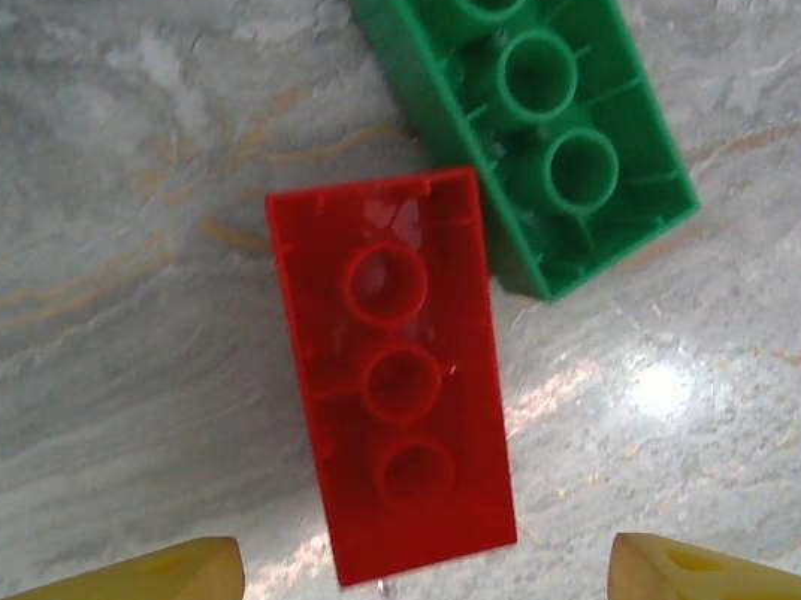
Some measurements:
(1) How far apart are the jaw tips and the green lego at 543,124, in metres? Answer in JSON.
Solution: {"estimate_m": 0.074}
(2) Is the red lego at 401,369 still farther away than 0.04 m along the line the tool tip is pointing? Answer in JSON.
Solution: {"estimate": false}
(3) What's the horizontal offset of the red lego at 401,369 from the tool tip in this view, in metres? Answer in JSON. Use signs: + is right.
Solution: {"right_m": -0.004}
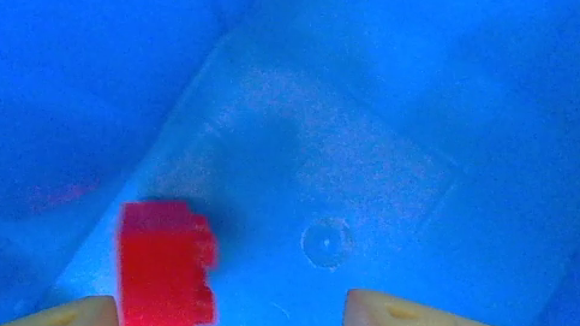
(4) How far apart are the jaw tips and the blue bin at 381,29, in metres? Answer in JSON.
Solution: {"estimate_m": 0.099}
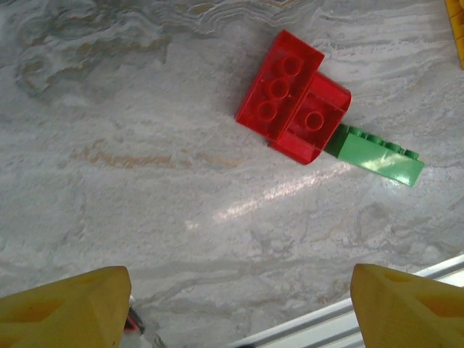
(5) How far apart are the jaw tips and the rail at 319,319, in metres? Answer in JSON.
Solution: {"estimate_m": 0.224}
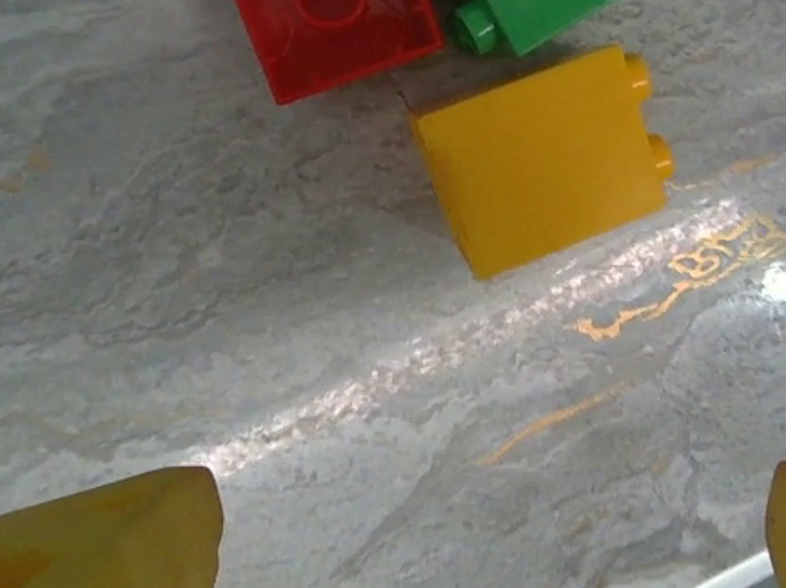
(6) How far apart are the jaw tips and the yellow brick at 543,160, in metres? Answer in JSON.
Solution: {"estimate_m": 0.060}
